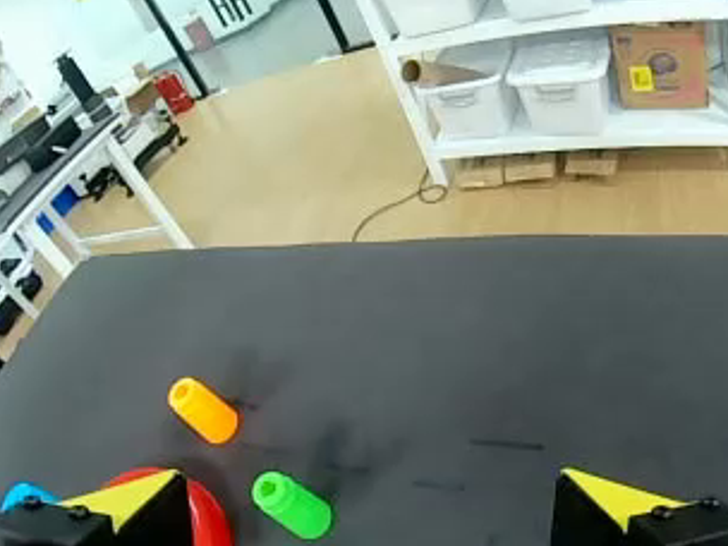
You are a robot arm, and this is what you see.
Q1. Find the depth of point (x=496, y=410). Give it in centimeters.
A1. 30.1 cm.

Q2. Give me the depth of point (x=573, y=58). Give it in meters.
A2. I'd estimate 1.312 m.

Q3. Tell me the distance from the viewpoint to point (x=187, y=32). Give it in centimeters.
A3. Looks like 373.4 cm.

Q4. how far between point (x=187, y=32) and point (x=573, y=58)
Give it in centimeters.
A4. They're about 348.8 cm apart.

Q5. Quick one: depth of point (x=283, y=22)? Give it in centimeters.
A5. Looks like 351.1 cm.

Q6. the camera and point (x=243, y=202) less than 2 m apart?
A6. no

